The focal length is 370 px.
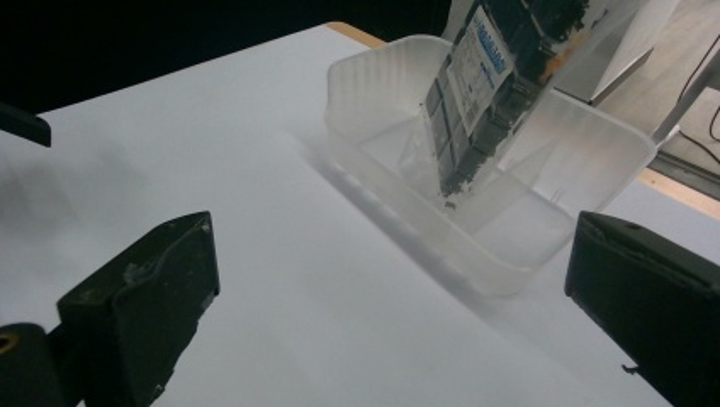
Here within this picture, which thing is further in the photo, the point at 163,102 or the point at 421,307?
the point at 163,102

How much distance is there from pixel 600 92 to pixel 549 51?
1697 mm

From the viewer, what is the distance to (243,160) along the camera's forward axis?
0.371 metres

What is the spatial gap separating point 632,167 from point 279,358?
28.4cm

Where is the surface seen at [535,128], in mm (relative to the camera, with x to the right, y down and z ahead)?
(157, -68, 324)

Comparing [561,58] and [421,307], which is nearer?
[561,58]

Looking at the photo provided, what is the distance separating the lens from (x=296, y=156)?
1.232 ft

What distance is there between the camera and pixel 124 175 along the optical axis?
35.2 centimetres

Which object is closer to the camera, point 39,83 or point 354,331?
point 354,331

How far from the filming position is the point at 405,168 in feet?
1.187

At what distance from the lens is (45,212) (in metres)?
0.318

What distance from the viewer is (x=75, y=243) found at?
0.981ft

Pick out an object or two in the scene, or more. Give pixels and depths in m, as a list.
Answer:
- tub (476,246): 0.244 m
- bag (493,77): 0.248 m

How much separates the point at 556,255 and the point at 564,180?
71 millimetres

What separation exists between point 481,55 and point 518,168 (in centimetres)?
9.2

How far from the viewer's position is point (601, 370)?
9.46 inches

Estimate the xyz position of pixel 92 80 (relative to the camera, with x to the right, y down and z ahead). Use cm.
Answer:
(-85.9, -40.1, 118.1)

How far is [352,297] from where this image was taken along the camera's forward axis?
0.893ft
